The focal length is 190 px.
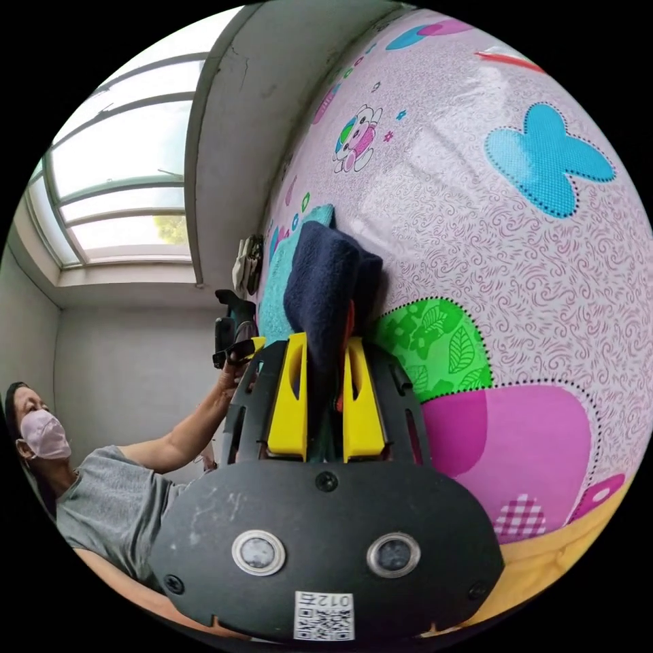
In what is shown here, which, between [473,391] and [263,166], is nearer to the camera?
[473,391]

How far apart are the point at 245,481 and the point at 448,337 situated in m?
0.130

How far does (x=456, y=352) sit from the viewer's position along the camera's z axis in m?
0.105

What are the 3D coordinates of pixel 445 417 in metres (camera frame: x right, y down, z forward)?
(0.079, 0.057, 0.107)

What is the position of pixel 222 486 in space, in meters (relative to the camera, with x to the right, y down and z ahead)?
(-0.030, 0.044, 0.039)

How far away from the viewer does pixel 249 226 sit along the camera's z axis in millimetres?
1076

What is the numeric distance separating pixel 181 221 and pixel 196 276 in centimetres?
50.9

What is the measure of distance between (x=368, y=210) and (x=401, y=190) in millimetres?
49

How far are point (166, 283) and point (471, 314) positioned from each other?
6.978ft

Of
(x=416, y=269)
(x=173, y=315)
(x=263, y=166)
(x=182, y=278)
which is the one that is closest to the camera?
(x=416, y=269)

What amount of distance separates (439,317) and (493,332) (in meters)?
0.039

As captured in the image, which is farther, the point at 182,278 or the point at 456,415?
the point at 182,278

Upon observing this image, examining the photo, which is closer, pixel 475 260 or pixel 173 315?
pixel 475 260

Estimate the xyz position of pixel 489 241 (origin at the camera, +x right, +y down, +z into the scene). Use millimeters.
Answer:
(96, -55, 81)

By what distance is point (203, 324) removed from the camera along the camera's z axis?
6.584ft

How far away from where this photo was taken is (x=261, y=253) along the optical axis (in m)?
0.876

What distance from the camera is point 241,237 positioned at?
1.156 meters

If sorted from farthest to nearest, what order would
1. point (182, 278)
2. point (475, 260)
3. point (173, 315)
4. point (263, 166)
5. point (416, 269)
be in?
point (173, 315), point (182, 278), point (263, 166), point (416, 269), point (475, 260)

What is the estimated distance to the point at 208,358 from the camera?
1.943 metres

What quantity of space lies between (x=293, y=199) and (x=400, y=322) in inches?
19.35

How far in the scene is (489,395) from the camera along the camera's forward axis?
8.3 cm

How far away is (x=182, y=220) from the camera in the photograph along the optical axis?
3.546 ft

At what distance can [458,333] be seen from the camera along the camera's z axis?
10.5 centimetres
